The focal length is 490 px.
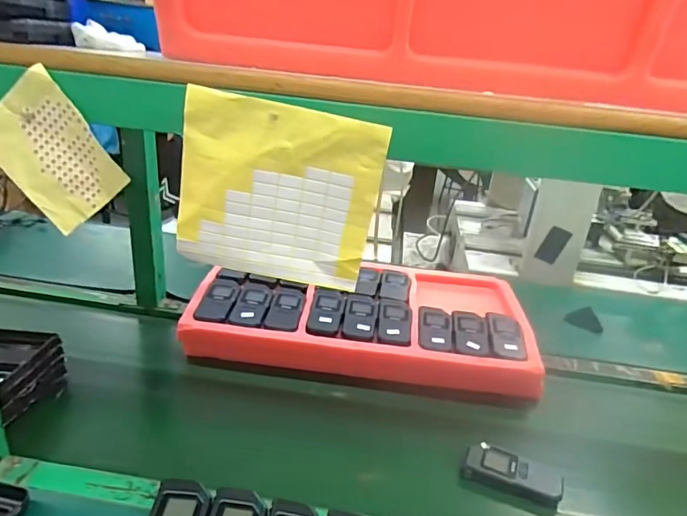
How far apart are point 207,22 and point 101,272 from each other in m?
1.027

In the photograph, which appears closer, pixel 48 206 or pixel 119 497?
pixel 48 206

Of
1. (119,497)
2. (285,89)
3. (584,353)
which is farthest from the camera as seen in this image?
(584,353)

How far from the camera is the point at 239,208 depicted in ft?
1.406

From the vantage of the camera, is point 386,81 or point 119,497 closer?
point 386,81

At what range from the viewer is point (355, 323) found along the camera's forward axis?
2.635ft

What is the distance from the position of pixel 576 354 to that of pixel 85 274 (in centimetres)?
115.4

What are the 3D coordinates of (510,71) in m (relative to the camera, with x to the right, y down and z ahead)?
(0.140, -0.157, 0.411)

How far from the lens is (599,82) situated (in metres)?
0.393

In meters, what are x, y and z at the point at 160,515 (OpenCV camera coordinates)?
(-0.187, 0.262, 0.498)

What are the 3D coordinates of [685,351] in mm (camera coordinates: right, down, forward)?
(719, 197, 1028)

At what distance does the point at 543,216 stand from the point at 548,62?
737 millimetres

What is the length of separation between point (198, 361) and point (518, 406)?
51.3 cm

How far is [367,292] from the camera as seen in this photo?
889 millimetres

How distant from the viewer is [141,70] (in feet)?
1.311

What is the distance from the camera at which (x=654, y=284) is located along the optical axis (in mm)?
1107

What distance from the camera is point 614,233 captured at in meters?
1.199

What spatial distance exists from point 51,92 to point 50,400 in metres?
0.473

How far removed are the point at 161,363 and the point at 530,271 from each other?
79.6 centimetres

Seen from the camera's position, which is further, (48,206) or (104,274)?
(104,274)

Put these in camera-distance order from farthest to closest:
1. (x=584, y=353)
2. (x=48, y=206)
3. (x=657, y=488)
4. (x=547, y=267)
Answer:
1. (x=547, y=267)
2. (x=584, y=353)
3. (x=657, y=488)
4. (x=48, y=206)

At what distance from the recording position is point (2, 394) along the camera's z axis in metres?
0.597

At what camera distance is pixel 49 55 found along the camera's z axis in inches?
15.47
